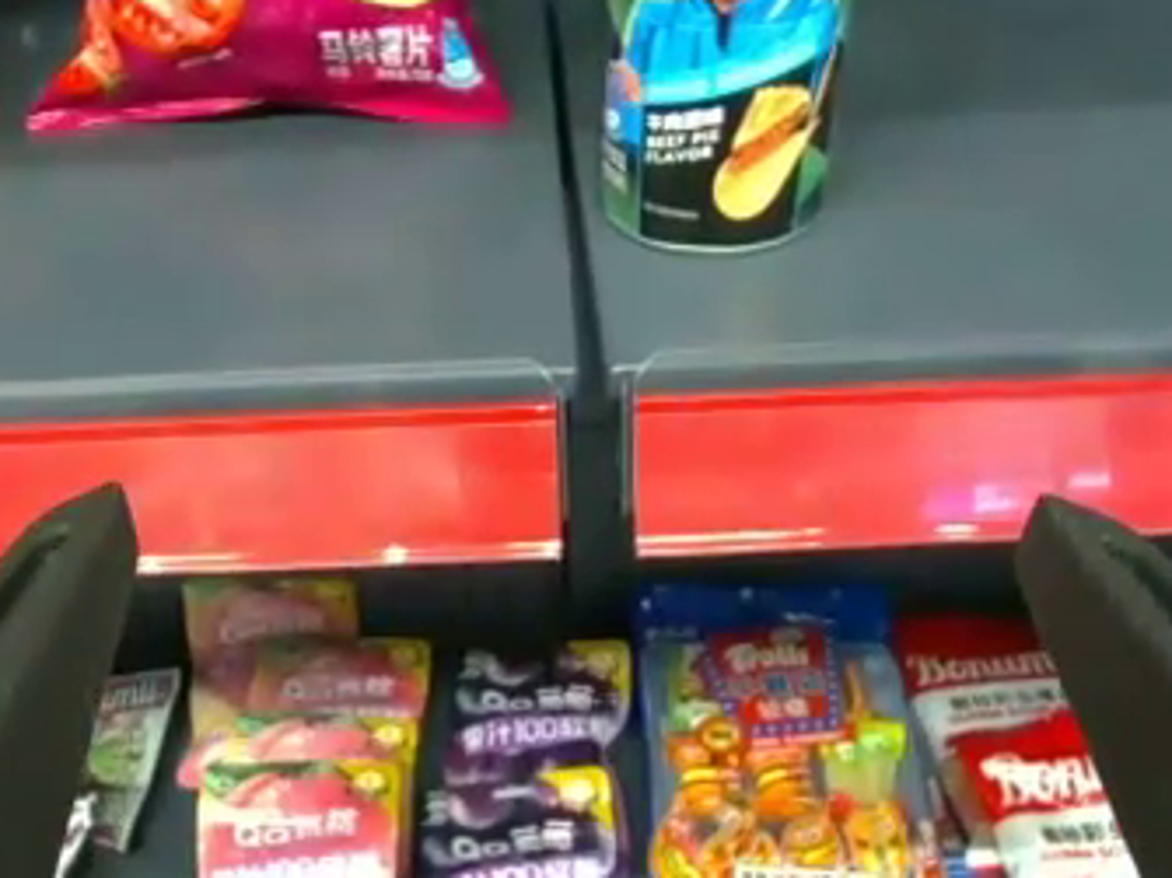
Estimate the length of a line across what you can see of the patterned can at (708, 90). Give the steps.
Actual size ≈ 6.0 cm
Edge pixels: (607, 88), (834, 94)
Size in the image = √((834 − 607)² + (94 − 88)²) = 227 px
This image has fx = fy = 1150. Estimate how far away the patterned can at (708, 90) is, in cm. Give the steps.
Depth = focal length × actual size ÷ size in the image = 1150 × 6.0 ÷ 227 = 30.4 cm
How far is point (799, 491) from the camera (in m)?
0.280
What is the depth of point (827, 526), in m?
0.282
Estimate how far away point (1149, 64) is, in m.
0.394
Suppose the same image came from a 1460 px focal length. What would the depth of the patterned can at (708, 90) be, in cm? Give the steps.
Depth = focal length × actual size ÷ size in the image = 1460 × 6.0 ÷ 227 = 38.6 cm
